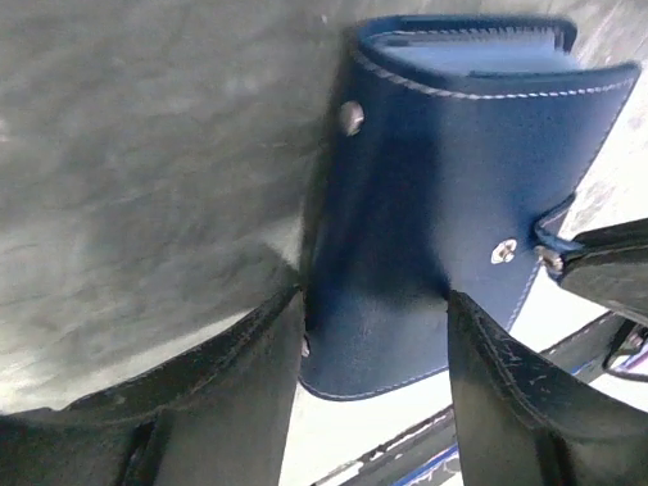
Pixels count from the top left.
Which sits closer to the camera, the spot at (258, 266) or the spot at (196, 83), in this frame?
spot at (196, 83)

Which sits closer to the camera, the spot at (143, 341) or the spot at (80, 271), in this frame?
spot at (80, 271)

Which sits closer to the camera, the spot at (438, 291) or the spot at (520, 425), in this frame?
spot at (520, 425)

What is the distance between the camera and the spot at (334, 195) in inches? Digits only.
5.1

I want to know how far the spot at (520, 425) is from the spot at (143, 341). Use inches. Digits only.
3.9

How far would I have to move to get from the spot at (334, 195) to the spot at (438, 291) in a straight line in inches? Digits only.
1.5

